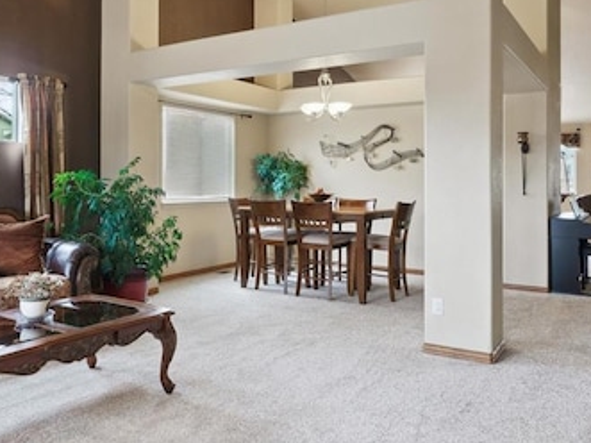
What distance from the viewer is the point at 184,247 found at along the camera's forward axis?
290 inches

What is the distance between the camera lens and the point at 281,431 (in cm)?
303

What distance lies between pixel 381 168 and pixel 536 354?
4.09 meters

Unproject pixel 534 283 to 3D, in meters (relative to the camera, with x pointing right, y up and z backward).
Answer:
(2.53, -0.63, -6.99)

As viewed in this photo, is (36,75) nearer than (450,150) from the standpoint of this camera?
No

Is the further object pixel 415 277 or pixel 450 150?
pixel 415 277

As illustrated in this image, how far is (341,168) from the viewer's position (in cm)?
853

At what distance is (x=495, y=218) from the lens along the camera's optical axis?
4.41 meters

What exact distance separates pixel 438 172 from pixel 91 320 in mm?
2566

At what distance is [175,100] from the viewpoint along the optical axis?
7.07 m

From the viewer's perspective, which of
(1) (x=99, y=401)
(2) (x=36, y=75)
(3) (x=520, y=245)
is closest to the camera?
(1) (x=99, y=401)

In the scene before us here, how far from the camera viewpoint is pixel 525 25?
6.57m

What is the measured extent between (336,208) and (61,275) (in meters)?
3.59

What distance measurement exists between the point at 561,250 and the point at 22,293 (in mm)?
5681

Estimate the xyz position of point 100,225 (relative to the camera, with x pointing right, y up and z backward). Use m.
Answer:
(-1.74, -0.04, -5.25)

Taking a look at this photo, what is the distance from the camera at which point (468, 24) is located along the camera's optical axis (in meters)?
4.20

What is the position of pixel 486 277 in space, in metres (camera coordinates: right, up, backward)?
(1.25, -0.36, -4.28)

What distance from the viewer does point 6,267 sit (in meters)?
4.49

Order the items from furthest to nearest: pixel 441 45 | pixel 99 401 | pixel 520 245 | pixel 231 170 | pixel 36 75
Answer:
pixel 231 170 > pixel 520 245 > pixel 36 75 > pixel 441 45 > pixel 99 401

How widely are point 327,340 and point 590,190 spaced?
10.9 m

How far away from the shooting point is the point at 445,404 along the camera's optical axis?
3515mm

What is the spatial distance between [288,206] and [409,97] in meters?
2.11

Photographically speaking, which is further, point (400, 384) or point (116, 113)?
point (116, 113)
